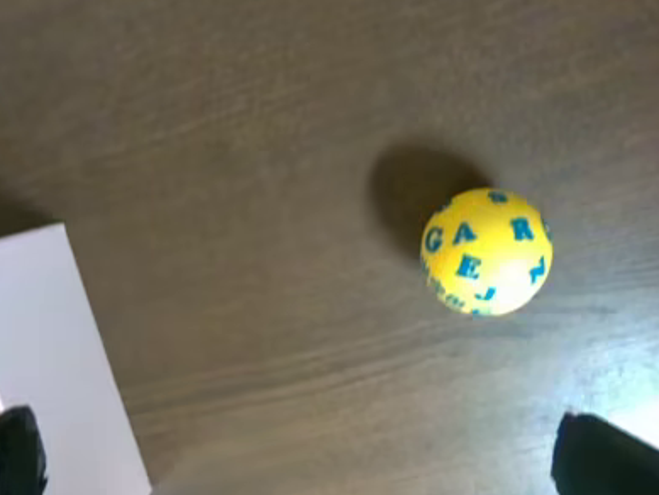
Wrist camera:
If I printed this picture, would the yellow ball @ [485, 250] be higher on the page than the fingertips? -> Yes
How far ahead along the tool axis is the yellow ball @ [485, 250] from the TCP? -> Around 6.5 in
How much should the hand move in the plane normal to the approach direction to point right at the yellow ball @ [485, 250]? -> Right 3.3 in and down 1.7 in
